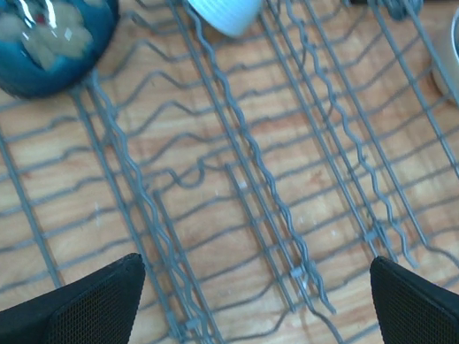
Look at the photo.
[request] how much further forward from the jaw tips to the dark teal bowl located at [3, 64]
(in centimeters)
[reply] 16.1 centimeters
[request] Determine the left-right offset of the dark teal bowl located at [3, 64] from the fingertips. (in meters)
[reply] 0.176 meters to the left
